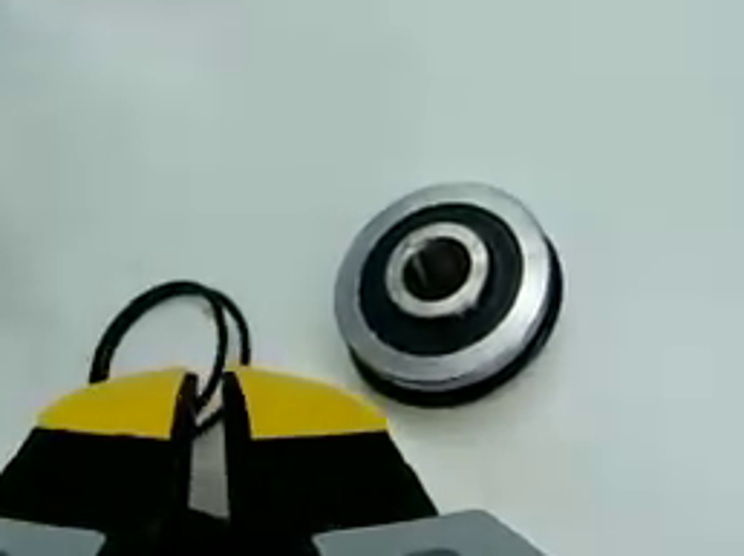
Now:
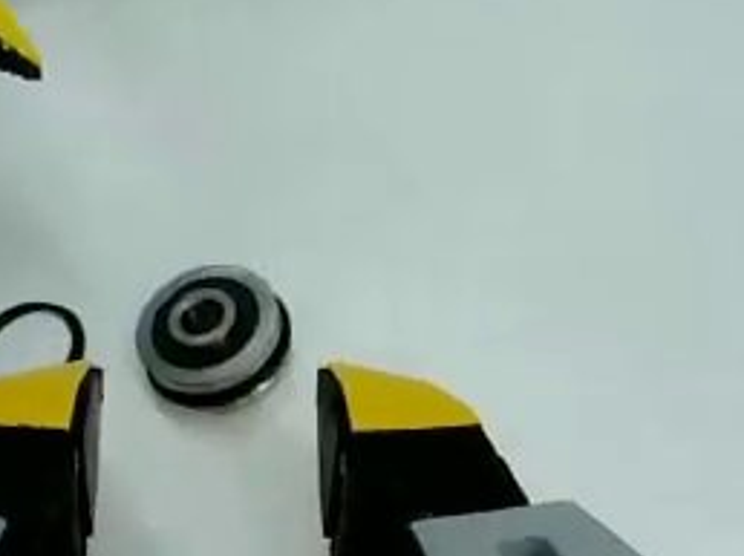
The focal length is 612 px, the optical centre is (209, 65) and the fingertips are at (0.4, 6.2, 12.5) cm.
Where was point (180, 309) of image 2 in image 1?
[399, 262]
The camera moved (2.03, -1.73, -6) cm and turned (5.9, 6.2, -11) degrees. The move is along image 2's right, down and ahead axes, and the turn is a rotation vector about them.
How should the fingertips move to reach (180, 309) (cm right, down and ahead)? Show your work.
Match in image 1: (399, 262)
Lens distortion: too large to triangulate
Depth by eye ≈ 16.3 cm
Right of the camera ≈ -0.8 cm
Down from the camera ≈ 6.9 cm
From the fingertips = (right, down, depth) - fingertips = (-0.8, 6.9, 16.3) - (0.4, 6.2, 12.5) = (-1.2, 0.7, 3.8) cm
Between the fingers? no
